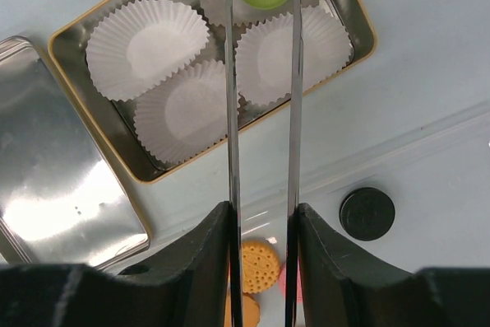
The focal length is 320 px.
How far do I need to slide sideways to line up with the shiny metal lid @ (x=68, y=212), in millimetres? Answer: 170 millimetres left
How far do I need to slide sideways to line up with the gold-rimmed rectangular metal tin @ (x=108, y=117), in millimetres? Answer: 116 millimetres left
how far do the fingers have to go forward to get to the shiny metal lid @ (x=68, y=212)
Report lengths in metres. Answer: 0.066 metres
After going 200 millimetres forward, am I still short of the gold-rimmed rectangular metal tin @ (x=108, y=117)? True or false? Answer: false
